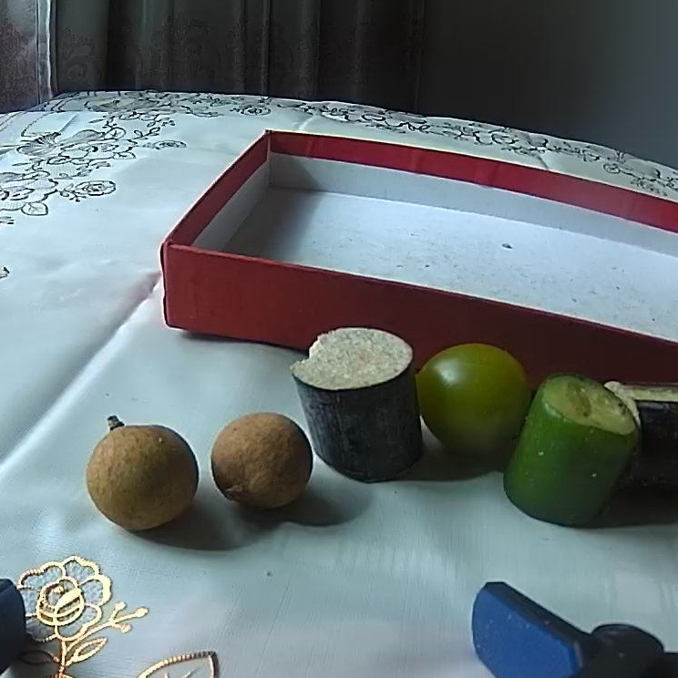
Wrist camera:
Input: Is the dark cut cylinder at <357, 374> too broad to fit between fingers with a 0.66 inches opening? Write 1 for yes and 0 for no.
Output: 1
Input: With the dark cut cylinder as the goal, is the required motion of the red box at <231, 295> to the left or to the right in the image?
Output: right
